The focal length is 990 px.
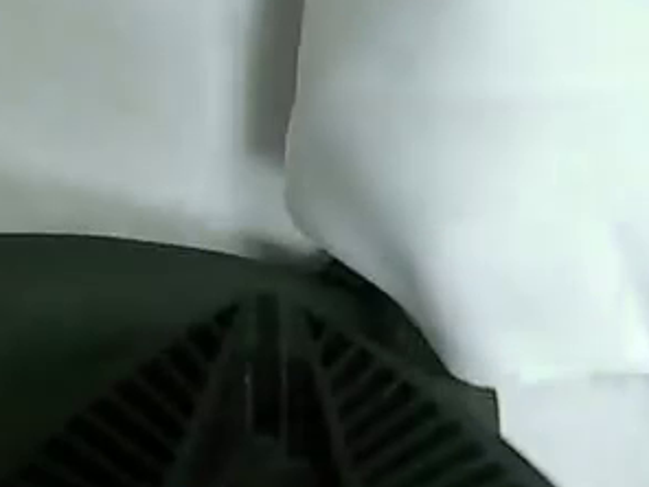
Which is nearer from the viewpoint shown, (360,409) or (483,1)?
(360,409)

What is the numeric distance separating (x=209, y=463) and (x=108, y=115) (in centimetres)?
7.6

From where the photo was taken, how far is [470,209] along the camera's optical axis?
0.14 meters

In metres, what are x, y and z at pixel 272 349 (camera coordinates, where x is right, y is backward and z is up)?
(-0.006, -0.125, -0.013)

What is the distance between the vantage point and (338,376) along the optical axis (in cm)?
11.4

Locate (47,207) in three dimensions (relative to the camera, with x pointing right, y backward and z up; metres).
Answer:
(-0.047, -0.169, 0.006)

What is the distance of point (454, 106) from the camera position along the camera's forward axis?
0.455 feet

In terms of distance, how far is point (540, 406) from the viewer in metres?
0.18

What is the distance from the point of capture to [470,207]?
0.14 m

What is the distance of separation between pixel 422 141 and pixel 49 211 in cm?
6.8

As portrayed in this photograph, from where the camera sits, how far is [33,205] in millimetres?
169

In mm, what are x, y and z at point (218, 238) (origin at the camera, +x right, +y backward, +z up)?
(-18, -171, 1)

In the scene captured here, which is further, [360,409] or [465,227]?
[465,227]

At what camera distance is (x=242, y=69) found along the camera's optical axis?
0.529 feet

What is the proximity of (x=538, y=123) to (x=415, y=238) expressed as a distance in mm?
24

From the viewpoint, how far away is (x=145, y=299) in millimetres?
164

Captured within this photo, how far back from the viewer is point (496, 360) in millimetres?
147

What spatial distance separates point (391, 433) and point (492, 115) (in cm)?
5.5

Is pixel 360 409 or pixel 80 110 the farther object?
pixel 80 110

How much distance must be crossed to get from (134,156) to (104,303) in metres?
0.03
